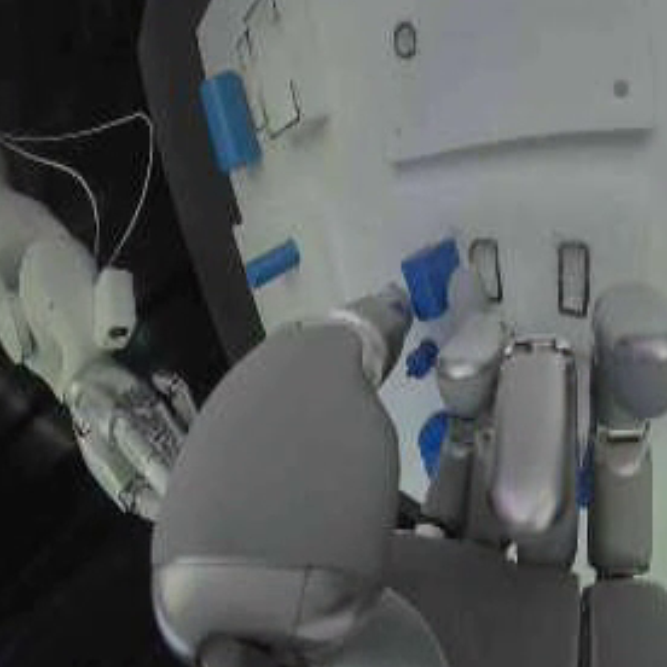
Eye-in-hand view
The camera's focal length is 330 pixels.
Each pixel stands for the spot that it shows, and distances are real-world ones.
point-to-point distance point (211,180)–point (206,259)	15.8 cm
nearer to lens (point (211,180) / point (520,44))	point (520,44)
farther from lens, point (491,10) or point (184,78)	point (184,78)
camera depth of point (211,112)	22.5 cm
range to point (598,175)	8.1 cm
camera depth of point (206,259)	50.2 cm
